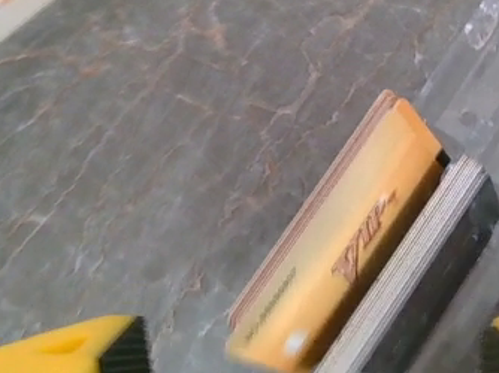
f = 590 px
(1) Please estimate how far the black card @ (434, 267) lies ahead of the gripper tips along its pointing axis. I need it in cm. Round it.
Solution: 8 cm.
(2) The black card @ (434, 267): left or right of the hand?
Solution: Right.
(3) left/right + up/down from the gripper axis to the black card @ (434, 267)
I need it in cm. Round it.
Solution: 4 cm to the right, 5 cm down.
